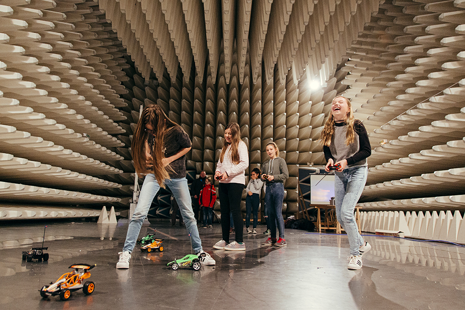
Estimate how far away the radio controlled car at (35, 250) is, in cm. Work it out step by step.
Opposite edges: (45, 225), (45, 261)
Real size ≈ 27.9 cm
Apparent size = 261 - 225 = 36 px
Focal length ≈ 310 px
Depth = focal length · real size / apparent size = 310 · 27.9 / 36 = 240.2 cm
